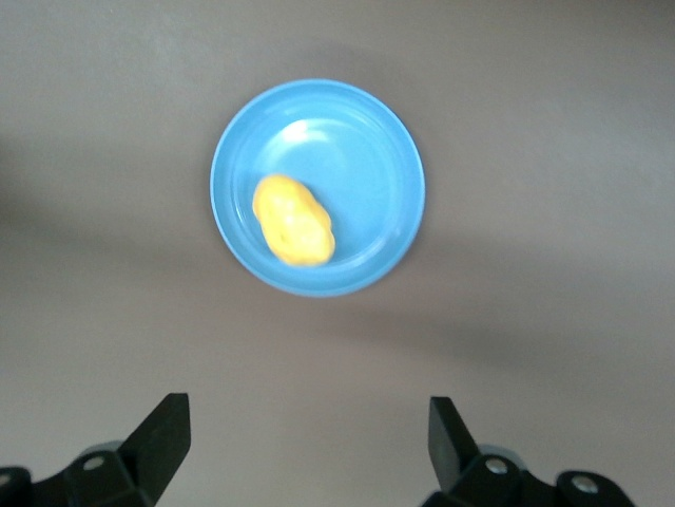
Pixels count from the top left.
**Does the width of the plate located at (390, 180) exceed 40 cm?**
no

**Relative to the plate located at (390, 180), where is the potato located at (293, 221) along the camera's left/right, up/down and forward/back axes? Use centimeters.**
left: 8.8 cm; down: 4.2 cm; back: 3.3 cm

